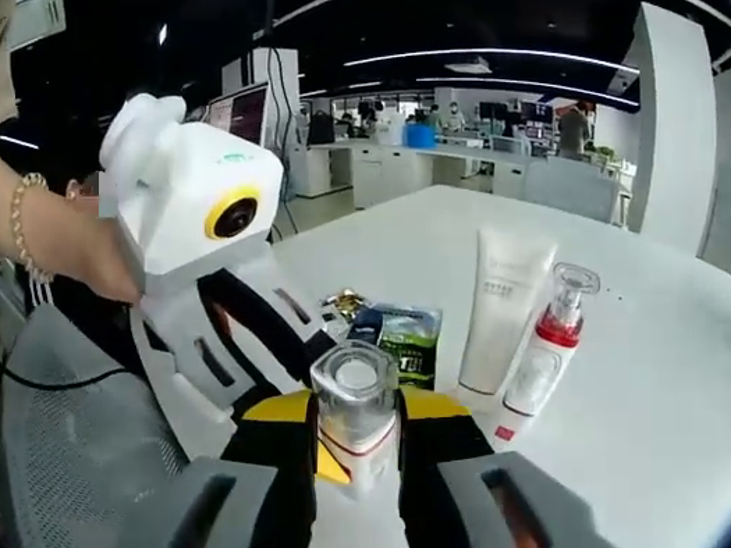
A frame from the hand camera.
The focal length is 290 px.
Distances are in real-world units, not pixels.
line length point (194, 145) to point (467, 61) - 5.6 m
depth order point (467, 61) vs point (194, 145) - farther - point (467, 61)
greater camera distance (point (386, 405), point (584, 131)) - point (584, 131)
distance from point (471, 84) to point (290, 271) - 5.6 m
